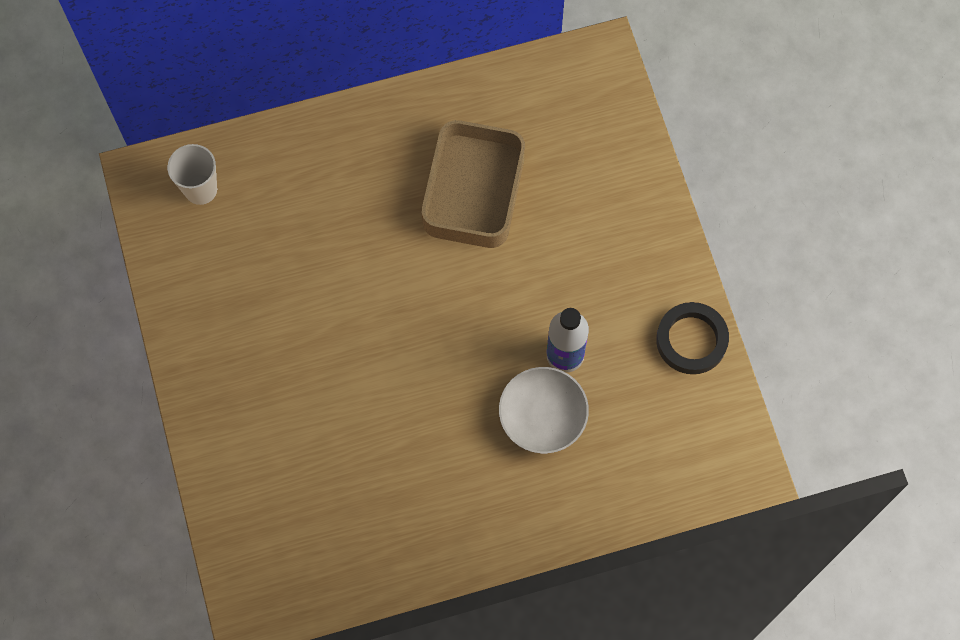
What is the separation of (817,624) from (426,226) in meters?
1.195

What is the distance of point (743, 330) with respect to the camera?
3477 millimetres

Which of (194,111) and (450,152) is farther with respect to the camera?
(194,111)

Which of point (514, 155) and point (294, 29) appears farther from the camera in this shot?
point (294, 29)

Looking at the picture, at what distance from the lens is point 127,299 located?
11.492 ft

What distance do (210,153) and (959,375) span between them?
1.636 meters

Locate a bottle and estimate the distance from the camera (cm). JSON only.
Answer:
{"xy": [567, 340], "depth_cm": 250.8}

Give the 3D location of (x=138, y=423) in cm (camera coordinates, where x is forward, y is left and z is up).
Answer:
(341.7, 68.3, -20.7)

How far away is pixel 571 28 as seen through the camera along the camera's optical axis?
370.3cm

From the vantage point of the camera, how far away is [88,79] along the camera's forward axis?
366.6 centimetres

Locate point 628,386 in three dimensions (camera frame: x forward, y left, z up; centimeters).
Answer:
(262.8, -22.8, -10.2)

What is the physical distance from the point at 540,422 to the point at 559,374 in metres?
0.079

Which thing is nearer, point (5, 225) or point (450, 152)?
point (450, 152)

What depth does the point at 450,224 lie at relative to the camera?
2713 mm

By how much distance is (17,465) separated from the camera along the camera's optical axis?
338.9 cm

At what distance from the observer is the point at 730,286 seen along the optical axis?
11.508 feet

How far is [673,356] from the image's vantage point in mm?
2618

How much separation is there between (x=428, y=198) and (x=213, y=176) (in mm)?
336
